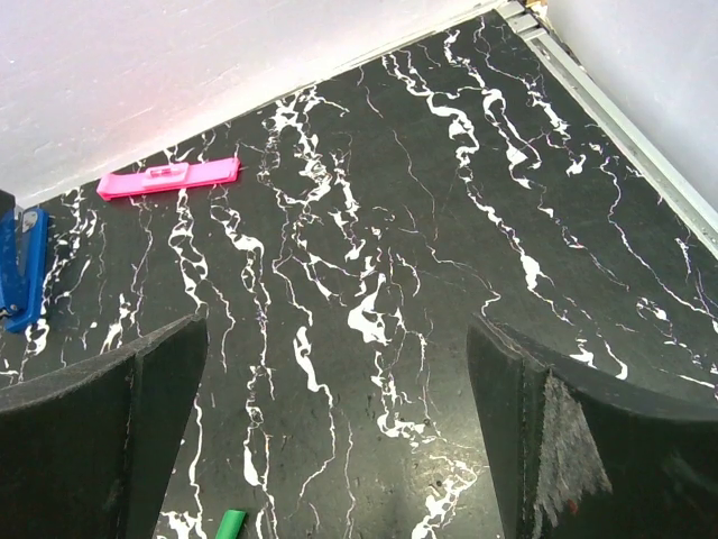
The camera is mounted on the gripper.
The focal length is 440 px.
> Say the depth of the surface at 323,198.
The depth is 0.400 m.
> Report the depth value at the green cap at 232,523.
Around 0.278 m.
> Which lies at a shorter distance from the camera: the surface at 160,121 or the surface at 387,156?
The surface at 387,156, I think.
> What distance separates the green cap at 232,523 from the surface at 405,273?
approx 0.207 m
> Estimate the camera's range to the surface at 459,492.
The depth is 0.264 m.
